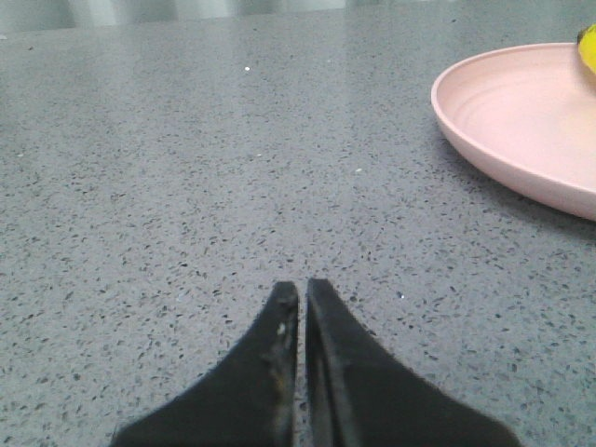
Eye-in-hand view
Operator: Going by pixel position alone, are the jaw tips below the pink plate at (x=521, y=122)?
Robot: Yes.
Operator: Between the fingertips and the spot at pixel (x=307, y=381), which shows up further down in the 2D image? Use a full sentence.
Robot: In the 2D image, the spot at pixel (x=307, y=381) appears further down.
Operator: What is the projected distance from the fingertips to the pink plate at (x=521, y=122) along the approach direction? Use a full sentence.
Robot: The pink plate at (x=521, y=122) lies ahead of the gripper tips, along the gripper axis, by 7.2 in.
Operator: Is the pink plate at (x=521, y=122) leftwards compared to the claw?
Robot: No.
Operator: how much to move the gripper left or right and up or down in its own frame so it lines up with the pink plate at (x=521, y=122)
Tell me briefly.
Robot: Move 5.5 in to the right and 0.8 in up.
